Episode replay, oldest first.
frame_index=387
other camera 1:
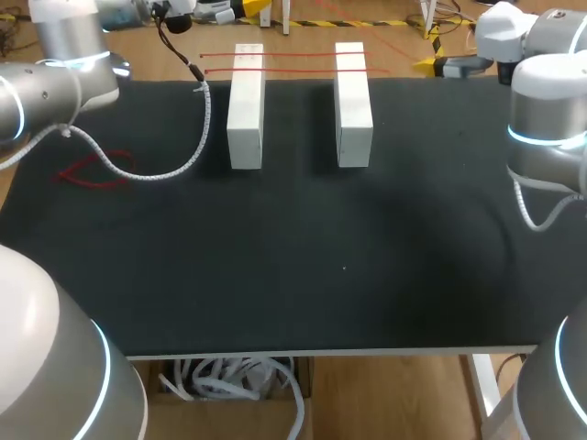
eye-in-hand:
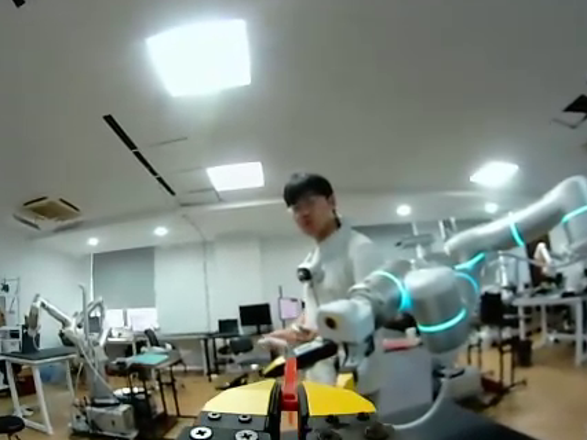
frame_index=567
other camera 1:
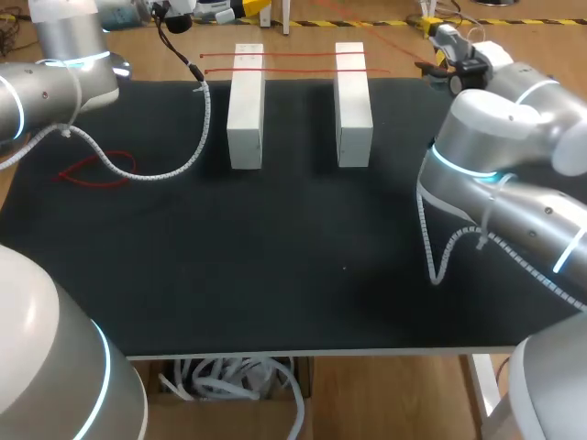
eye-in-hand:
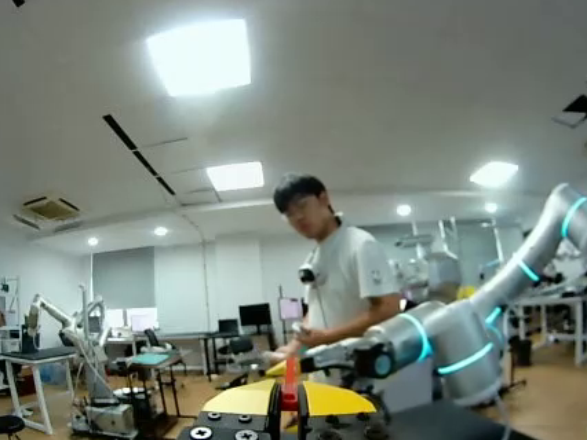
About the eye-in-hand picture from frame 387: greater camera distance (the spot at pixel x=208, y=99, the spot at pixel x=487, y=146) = The spot at pixel x=487, y=146.
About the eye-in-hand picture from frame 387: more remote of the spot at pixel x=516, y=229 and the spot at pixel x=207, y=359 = The spot at pixel x=207, y=359.
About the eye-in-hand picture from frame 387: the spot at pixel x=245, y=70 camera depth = 5.5 feet.
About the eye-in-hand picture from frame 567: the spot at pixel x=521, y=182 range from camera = 13.3 feet.
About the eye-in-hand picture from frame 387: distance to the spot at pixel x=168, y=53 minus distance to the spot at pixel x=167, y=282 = -10.9 feet.
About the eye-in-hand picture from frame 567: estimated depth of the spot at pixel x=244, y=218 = 14.5 feet.
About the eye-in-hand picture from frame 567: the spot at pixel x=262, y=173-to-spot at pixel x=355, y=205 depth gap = 3.5 feet.
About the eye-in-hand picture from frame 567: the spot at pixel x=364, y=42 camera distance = 5.2 feet.
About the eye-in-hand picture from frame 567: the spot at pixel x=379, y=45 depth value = 5.3 feet.
